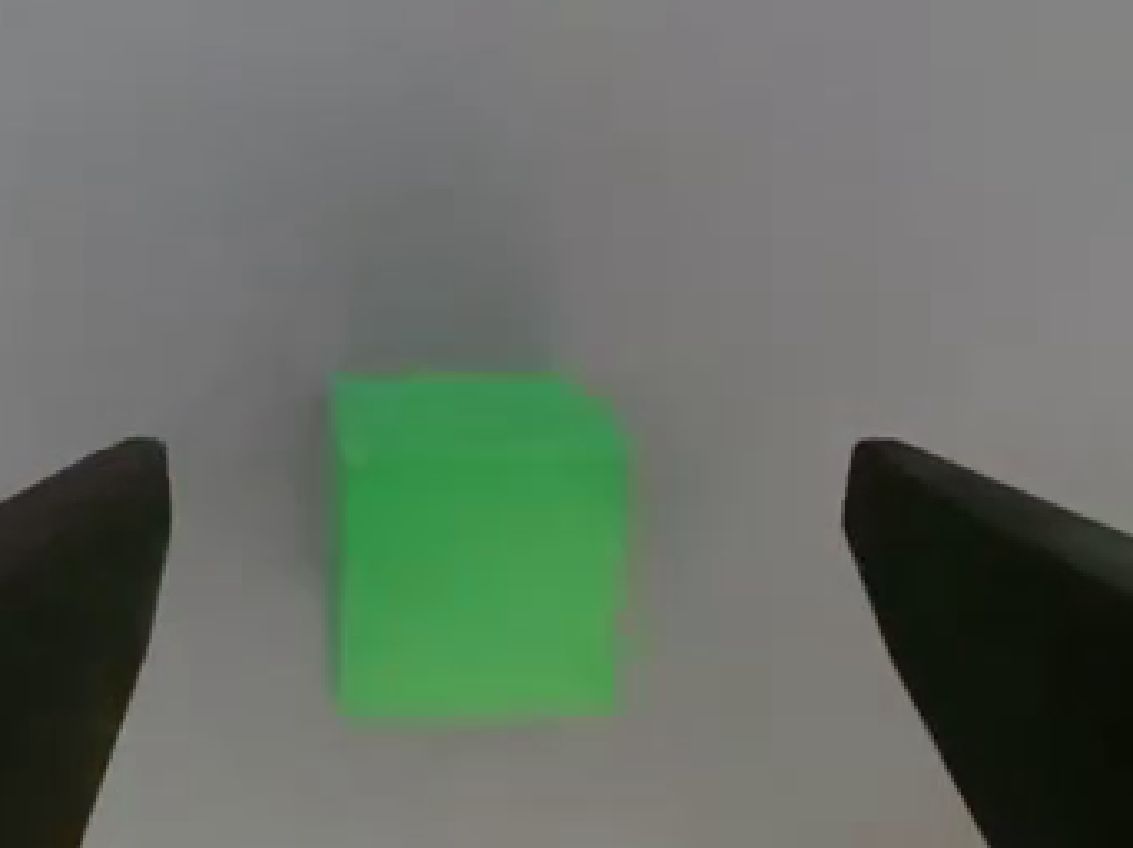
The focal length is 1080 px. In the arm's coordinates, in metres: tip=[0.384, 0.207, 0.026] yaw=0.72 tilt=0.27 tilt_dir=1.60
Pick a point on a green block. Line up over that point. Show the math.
Green block: at (478, 455)
Spot straight below the gripper: (509, 501)
Error right in the picture ≈ -0.003 m
Error up in the picture ≈ 0.005 m
Picture right, in the arm's axes = (cos(yaw), sin(yaw)) = (cos(0.72), sin(0.72)) = (0.752, 0.659)
Picture up, in the arm's axes = (-sin(yaw), cos(yaw)) = (-0.659, 0.752)
Move = error right · picture right + error up · picture up = -0.003 · (0.752, 0.659) + 0.005 · (-0.659, 0.752) = (-0.006, 0.002) m
Goal = tip + move = (0.384, 0.207) + (-0.006, 0.002) = (0.378, 0.209) m
Distance to move = √((-0.006)² + 0.002²) = 0.006 m
Lined up to begin with (within 0.02 m)? 0.006 < 0.02, so yes
